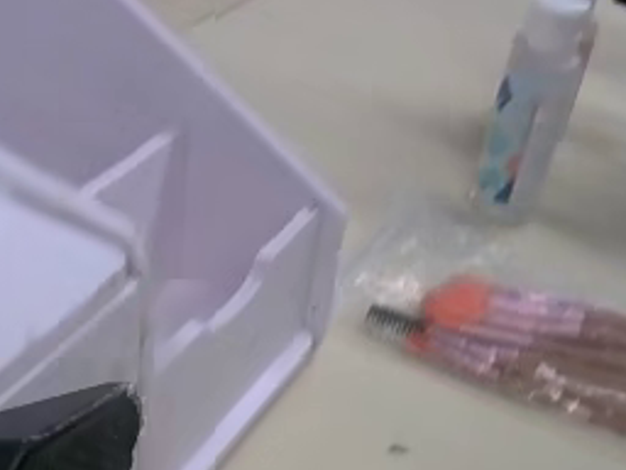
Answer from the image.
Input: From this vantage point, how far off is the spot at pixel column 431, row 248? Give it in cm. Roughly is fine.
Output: Somewhere near 41 centimeters.
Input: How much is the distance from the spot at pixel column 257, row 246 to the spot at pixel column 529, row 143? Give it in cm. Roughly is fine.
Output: Best guess: 15 centimeters.
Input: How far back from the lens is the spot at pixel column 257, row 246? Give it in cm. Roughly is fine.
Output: It's roughly 33 centimeters from the lens.
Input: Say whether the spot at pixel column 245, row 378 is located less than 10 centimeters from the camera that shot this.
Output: no
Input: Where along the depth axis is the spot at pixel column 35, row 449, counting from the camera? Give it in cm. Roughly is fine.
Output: Roughly 7 centimeters from the viewpoint.
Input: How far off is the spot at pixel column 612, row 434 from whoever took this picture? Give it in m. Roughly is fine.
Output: The depth is 0.34 meters.
